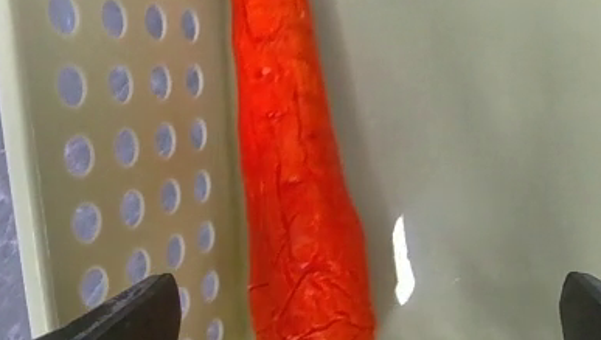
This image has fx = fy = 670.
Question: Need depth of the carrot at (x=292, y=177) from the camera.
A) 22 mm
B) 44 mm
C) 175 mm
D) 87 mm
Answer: C)

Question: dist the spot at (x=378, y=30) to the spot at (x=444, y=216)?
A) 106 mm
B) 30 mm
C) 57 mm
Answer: C)

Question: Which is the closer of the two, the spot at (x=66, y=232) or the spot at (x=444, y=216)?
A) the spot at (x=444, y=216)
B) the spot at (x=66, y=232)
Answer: B)

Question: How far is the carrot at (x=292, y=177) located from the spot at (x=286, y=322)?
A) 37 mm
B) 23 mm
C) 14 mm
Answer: A)

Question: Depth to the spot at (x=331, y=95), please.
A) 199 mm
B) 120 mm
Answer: A)

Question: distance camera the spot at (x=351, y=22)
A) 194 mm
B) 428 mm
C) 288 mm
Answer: A)

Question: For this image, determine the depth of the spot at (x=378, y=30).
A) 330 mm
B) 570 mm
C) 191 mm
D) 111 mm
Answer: C)

